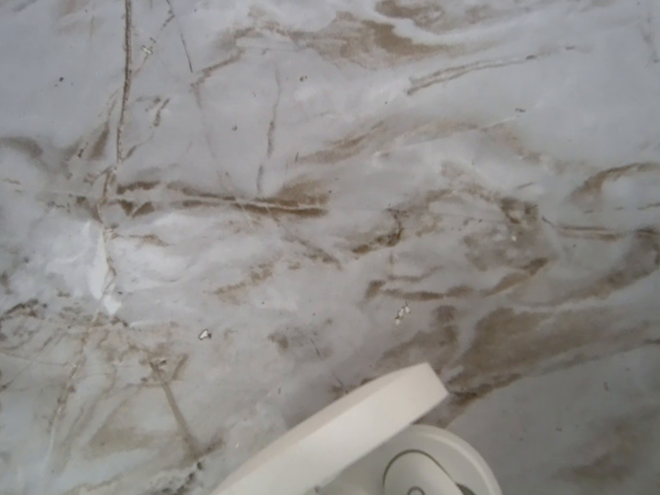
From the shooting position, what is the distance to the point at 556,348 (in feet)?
0.398

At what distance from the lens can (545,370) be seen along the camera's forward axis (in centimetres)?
12.0

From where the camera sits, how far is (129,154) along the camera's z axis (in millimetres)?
167

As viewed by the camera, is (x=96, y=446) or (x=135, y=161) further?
(x=135, y=161)

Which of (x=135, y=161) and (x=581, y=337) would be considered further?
(x=135, y=161)

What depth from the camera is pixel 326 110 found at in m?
0.156

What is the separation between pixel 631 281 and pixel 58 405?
18.4cm

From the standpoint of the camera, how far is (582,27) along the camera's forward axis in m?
0.145

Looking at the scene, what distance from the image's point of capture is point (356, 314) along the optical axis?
135 mm

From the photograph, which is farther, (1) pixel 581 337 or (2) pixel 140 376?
(2) pixel 140 376

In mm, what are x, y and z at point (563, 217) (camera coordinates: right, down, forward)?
(70, -8, 130)

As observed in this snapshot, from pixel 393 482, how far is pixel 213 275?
84 millimetres

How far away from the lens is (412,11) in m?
0.159

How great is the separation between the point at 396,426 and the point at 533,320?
6.7 cm

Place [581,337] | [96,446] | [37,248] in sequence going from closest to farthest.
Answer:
[581,337] → [96,446] → [37,248]

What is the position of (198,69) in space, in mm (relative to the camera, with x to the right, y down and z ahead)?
(-49, -61, 171)

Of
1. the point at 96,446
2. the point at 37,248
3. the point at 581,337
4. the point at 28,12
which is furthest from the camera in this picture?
the point at 28,12

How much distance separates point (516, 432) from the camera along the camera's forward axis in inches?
4.63

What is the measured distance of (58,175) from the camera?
0.563 ft

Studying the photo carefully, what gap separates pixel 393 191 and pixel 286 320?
0.052 meters

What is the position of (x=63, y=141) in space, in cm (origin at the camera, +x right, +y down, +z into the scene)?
(-10.2, -3.7, 17.5)

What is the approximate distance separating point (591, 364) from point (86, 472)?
0.518 feet

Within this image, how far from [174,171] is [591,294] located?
0.141 meters
